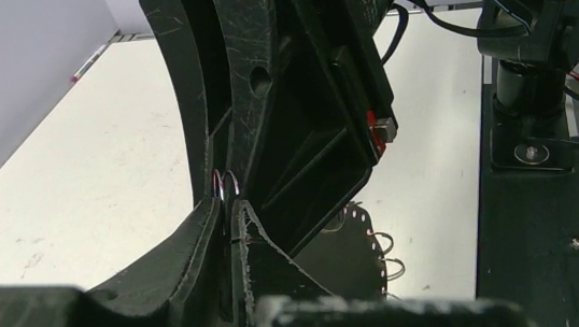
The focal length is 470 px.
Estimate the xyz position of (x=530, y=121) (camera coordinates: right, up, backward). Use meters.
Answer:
(0.250, 0.045, -0.511)

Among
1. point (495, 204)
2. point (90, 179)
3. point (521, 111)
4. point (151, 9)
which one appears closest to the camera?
point (151, 9)

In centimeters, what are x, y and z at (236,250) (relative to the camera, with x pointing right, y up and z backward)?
(-1.2, -1.9, -10.0)

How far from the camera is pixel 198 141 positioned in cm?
16.6

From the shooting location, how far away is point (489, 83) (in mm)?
587

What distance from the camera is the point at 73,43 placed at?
35.18 inches

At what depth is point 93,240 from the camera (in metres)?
0.552

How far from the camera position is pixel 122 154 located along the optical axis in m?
0.661

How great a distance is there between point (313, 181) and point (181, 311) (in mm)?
112

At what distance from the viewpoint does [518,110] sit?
513mm

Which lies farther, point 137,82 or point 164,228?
point 137,82

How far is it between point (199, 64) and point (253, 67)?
23mm

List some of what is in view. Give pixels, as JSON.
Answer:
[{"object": "keyring", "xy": [225, 181]}]

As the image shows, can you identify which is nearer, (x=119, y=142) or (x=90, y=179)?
(x=90, y=179)

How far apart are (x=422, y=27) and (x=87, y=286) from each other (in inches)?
22.78

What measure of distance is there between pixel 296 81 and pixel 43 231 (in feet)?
1.795

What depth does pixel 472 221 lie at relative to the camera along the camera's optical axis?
45.8 centimetres

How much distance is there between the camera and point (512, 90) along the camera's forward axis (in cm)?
50.1
